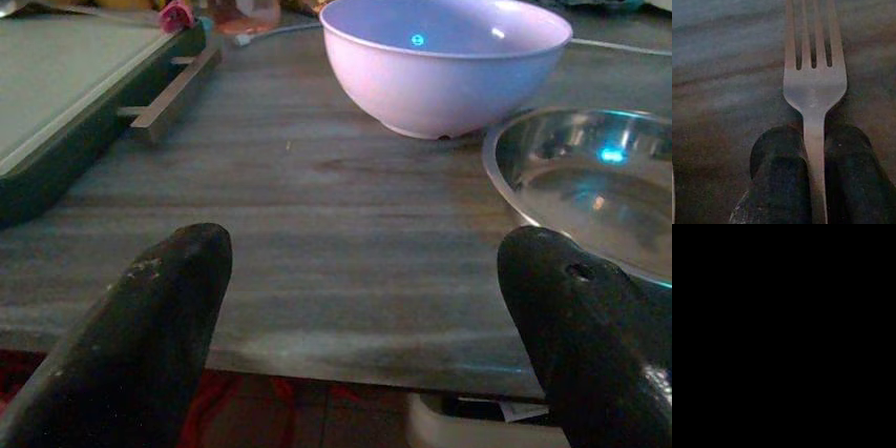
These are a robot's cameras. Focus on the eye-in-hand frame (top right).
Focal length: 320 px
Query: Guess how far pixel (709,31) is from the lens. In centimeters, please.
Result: 16.5 cm, roughly.
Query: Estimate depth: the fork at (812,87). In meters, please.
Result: Maybe 0.120 m.
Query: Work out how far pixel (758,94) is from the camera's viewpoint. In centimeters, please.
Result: Depth: 12.9 cm.
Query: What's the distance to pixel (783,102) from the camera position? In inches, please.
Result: I'd say 4.8 in.
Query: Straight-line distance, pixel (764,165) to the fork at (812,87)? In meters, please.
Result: Around 0.053 m.
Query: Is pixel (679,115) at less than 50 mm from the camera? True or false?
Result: false
